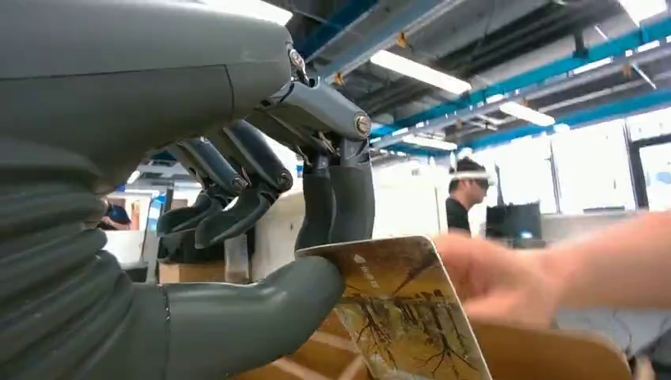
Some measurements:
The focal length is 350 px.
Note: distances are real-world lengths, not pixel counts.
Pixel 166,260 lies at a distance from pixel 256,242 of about 10in.
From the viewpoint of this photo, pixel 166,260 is 38in away.
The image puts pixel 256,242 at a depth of 39in.
